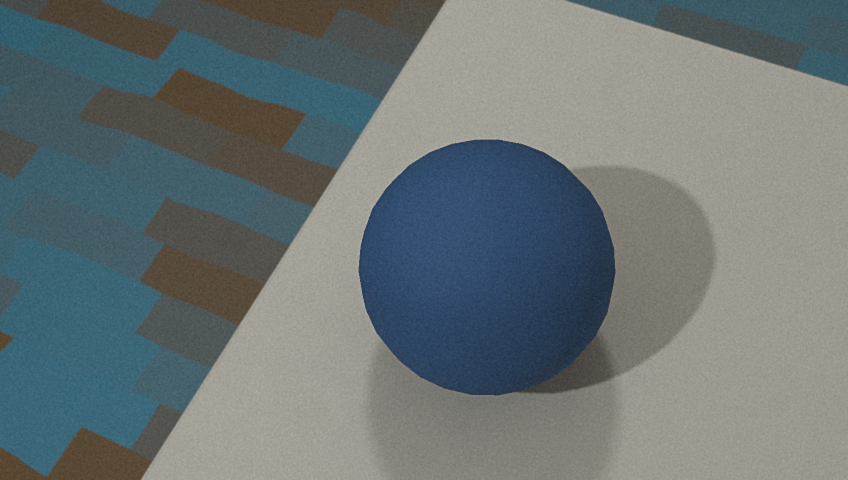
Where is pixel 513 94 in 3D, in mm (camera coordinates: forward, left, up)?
(360, -29, 48)

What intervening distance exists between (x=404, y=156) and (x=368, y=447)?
98mm

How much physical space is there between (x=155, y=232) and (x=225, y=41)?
0.308 metres

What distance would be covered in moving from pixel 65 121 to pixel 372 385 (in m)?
1.213

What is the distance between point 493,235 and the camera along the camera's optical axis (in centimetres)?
25.5

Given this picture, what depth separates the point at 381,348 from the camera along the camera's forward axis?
31.4 centimetres

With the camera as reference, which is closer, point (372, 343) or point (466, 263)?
point (466, 263)

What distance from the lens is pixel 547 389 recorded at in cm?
30.4

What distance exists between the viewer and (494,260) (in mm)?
254

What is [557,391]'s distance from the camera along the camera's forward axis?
0.304 meters

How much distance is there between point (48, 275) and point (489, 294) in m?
1.136

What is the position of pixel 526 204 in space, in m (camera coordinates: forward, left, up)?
(0.259, -0.024, 0.008)

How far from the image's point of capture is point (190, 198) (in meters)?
1.341

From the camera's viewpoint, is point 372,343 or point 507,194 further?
point 372,343

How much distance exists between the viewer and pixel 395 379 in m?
0.309

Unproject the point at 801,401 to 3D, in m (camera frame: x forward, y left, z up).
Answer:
(0.298, -0.103, -0.044)

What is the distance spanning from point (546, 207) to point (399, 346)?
0.050m

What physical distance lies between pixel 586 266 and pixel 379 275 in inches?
1.98

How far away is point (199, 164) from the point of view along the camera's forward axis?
53.83 inches

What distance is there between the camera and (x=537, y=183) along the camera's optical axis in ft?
0.865
